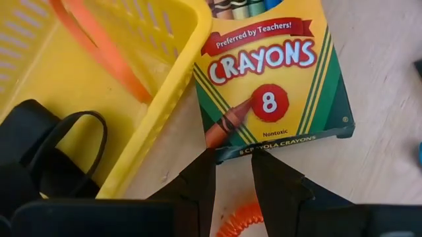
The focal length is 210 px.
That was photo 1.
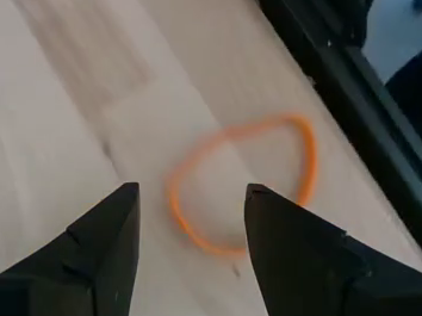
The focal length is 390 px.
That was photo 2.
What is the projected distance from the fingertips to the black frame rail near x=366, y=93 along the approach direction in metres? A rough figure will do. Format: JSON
{"answer_m": 0.07}
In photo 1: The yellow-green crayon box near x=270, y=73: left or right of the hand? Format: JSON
{"answer": "right"}
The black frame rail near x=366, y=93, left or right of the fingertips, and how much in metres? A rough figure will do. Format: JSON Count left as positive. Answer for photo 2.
{"left_m": -0.09}
